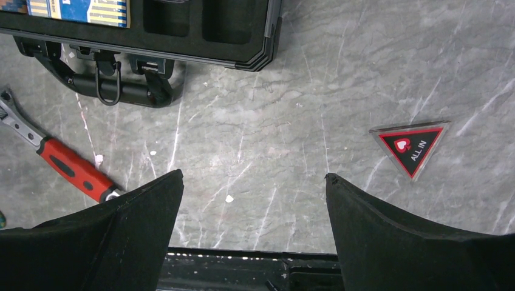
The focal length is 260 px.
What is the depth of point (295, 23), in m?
0.244
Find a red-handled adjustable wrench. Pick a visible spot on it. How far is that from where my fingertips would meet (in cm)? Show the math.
Where the fingertips would meet: pixel (252, 177), depth ≈ 14.9 cm
Red-handled adjustable wrench: pixel (74, 168), depth ≈ 32.5 cm
Ahead = object depth − fingertip depth = 32.5 − 14.9 = 17.6 cm
Right of the fingertips ≈ -22.8 cm
Down from the fingertips ≈ 1.1 cm
Straight-line distance = √(ahead² + right² + down²) = √(17.6² + (-22.8)² + 1.1²) = 28.8 cm
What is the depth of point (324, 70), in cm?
25.1
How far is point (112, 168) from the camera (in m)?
0.333
